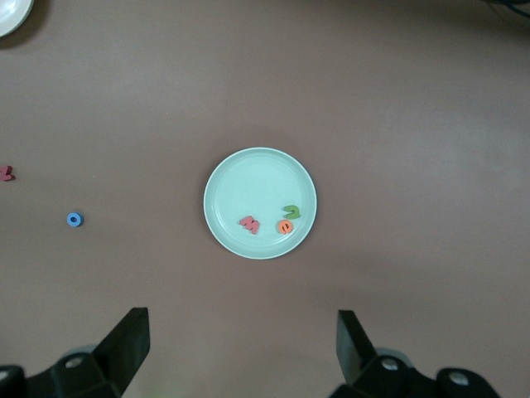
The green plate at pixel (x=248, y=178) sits 0.42 m from the gripper's fingertips.
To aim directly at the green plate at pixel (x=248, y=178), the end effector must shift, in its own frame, up.
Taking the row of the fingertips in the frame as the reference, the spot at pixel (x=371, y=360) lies below it.
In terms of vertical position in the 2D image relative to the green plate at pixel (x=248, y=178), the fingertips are further down.
